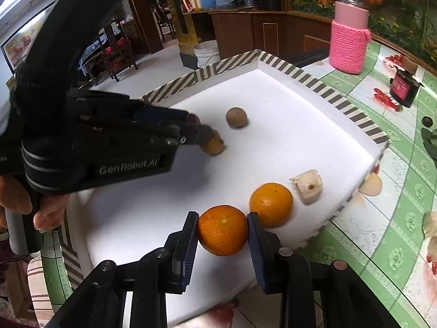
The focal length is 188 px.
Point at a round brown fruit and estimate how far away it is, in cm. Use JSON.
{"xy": [236, 118], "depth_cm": 19.1}
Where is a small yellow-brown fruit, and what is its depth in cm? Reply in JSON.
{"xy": [213, 146], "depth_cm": 17.6}
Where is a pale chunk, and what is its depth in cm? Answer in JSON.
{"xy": [306, 186], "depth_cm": 13.3}
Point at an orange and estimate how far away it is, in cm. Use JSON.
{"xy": [223, 230], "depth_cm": 10.3}
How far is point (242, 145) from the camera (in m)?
0.191
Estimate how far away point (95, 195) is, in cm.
18.2
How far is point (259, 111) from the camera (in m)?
0.216
